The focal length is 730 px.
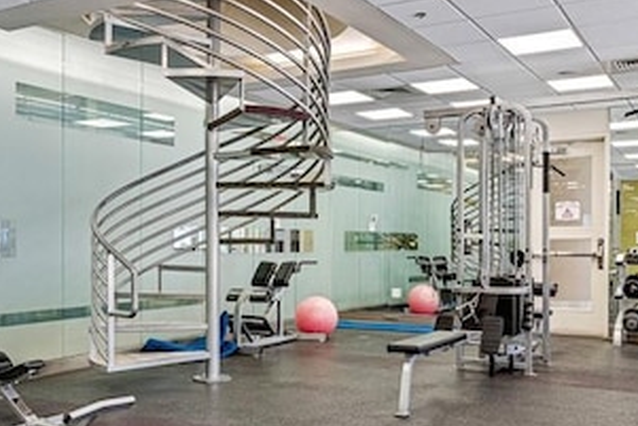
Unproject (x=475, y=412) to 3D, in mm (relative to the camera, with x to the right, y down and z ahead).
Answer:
(1022, 1307, 4746)

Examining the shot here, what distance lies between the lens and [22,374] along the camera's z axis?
12.9 ft

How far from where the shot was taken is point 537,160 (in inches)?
285

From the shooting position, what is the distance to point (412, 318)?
10203mm

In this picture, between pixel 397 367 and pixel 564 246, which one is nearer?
pixel 397 367

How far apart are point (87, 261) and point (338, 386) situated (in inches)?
99.9

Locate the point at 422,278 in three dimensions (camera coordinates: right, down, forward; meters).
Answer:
(1.78, 1.15, 12.60)

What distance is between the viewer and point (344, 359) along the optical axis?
22.8 ft

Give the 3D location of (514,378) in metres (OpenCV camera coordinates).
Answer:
(1.59, 1.36, 5.95)

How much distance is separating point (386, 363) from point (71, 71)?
3.87 m

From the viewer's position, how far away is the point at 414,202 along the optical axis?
42.2 feet

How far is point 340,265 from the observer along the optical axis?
35.1 ft

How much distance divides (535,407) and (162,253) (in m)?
3.90

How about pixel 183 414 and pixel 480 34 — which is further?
pixel 480 34

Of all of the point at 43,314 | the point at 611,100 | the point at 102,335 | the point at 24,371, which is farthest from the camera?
the point at 611,100

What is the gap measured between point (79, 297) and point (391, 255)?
21.6 feet

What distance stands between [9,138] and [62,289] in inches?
53.3

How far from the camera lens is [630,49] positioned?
651 centimetres

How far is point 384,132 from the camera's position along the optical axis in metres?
11.1

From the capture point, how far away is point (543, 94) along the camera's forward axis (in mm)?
8309

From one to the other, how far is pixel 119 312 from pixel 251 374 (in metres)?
1.72

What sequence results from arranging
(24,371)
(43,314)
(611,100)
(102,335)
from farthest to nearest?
(611,100) → (43,314) → (102,335) → (24,371)
